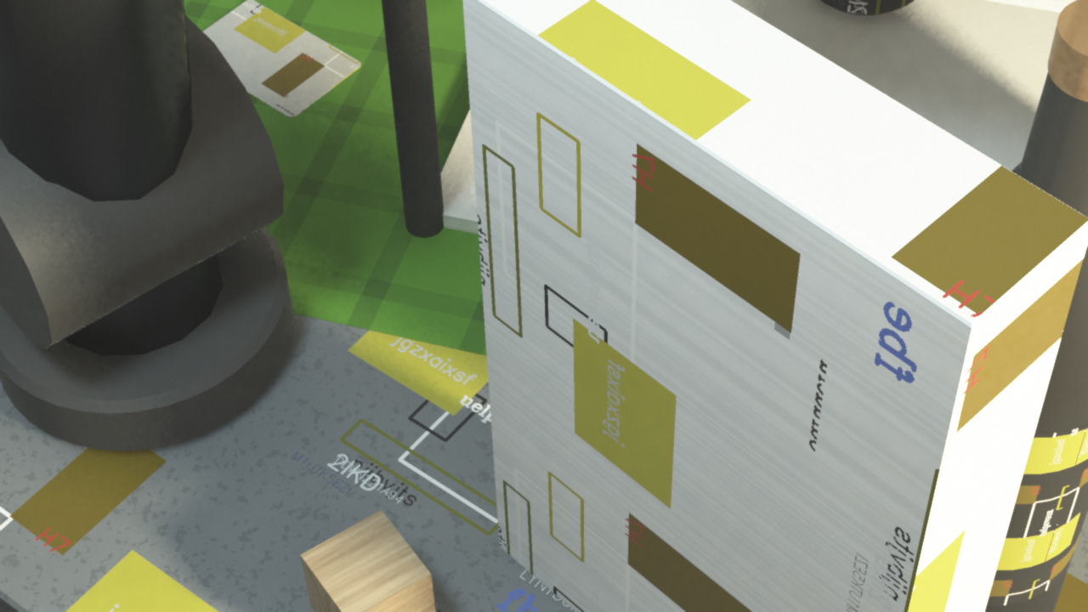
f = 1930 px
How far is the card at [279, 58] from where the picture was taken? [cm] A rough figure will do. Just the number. 103
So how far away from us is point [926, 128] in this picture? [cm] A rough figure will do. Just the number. 55
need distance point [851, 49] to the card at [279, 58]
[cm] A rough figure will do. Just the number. 30
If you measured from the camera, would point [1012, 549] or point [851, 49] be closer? point [1012, 549]
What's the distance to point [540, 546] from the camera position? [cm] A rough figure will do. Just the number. 79
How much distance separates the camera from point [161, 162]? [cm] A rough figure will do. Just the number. 77
